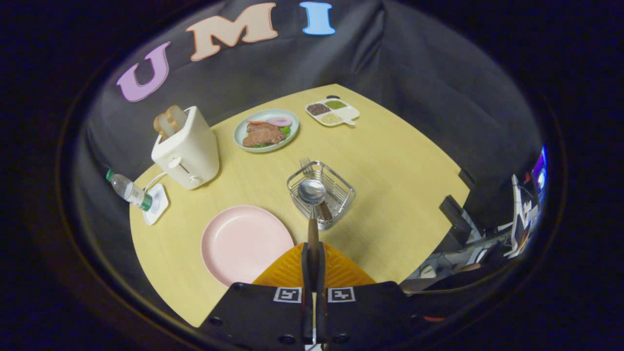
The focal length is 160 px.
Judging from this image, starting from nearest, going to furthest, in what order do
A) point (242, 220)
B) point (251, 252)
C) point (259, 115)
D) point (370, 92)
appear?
point (251, 252)
point (242, 220)
point (259, 115)
point (370, 92)

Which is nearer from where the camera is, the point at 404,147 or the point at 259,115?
the point at 404,147

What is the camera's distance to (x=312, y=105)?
1.734 feet

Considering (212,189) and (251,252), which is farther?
(212,189)

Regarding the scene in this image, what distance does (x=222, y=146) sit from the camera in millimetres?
438

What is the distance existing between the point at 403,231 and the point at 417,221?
49 millimetres

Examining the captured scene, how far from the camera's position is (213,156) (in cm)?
36.3

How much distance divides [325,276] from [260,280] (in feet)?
0.13

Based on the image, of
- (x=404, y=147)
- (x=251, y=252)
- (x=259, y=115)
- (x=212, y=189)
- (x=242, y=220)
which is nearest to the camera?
(x=251, y=252)

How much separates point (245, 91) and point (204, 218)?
594 mm

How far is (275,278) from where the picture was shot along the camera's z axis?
0.08 m

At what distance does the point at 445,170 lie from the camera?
379 mm

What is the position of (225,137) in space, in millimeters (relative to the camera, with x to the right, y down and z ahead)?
(-298, -172, 458)

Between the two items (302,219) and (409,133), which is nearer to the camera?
(302,219)

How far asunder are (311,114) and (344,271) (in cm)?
52.3

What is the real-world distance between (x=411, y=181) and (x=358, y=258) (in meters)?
0.26

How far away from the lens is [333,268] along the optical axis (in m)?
0.09

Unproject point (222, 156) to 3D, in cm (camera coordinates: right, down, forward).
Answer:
(-27.6, -8.7, 41.3)

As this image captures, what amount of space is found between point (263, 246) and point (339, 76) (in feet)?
2.99

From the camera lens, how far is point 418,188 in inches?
13.86

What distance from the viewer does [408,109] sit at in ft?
2.14

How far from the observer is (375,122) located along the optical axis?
1.630 feet

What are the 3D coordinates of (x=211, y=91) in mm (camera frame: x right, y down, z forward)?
(-422, -423, 441)
